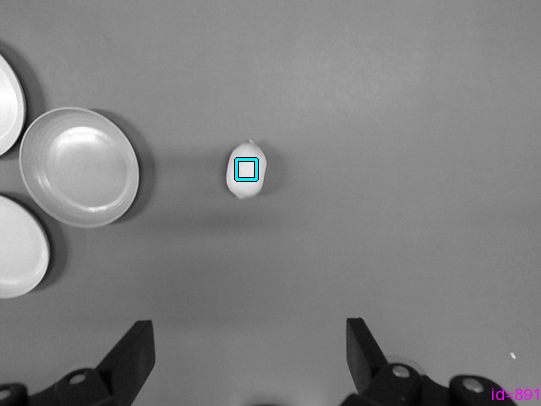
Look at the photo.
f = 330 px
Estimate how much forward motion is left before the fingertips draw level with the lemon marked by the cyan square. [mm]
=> 341
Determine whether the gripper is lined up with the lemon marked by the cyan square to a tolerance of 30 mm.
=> no
